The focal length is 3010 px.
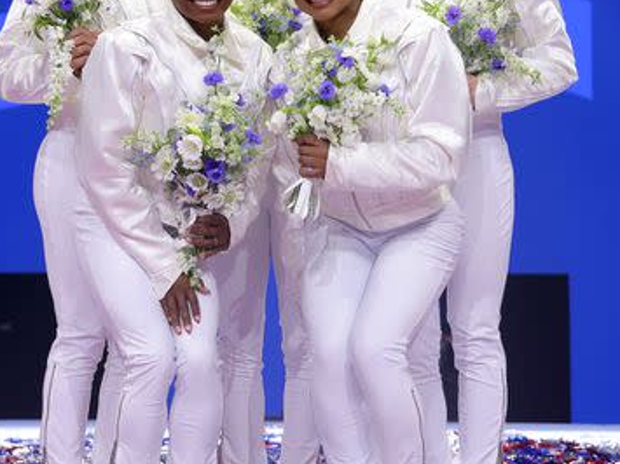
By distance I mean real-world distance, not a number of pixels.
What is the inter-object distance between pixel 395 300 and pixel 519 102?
1225 mm

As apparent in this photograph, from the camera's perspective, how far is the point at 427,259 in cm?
825

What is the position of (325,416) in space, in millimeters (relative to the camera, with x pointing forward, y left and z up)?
(8206, -43, -501)

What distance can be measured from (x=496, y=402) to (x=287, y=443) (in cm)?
66

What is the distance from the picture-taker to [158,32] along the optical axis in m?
8.39

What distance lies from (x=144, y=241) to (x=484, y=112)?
4.40 ft

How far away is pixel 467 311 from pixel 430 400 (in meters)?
0.33

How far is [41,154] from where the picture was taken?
8863 millimetres

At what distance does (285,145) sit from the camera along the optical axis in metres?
8.68

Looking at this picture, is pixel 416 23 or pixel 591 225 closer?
pixel 416 23

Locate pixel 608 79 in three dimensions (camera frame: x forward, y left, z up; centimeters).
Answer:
(1612, -160, 82)

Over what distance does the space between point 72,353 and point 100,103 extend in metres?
0.93

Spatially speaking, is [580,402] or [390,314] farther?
[580,402]

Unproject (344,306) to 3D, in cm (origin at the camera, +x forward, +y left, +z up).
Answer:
(822, -10, -20)

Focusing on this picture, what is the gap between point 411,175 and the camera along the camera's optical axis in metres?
8.01

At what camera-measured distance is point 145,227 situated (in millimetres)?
8183

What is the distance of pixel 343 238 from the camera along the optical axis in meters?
8.43

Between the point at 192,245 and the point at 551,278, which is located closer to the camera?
the point at 192,245

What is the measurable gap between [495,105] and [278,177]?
71cm

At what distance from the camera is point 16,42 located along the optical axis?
9.01m

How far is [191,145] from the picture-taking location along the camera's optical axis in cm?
800
